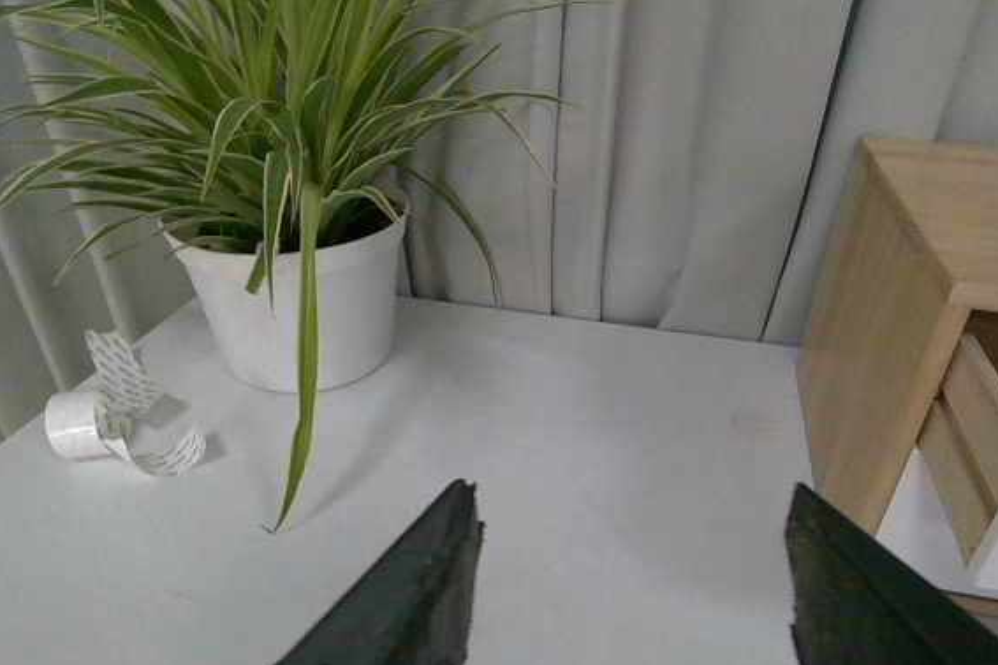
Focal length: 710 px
<question>Under 7 inches from my fingertips to the potted spider plant? True or false?</question>
<answer>false</answer>
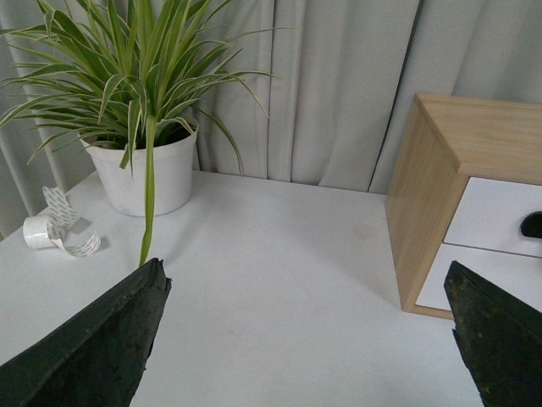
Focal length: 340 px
<question>Under 8.2 inches from my fingertips to the potted spider plant? True or false?</question>
<answer>false</answer>
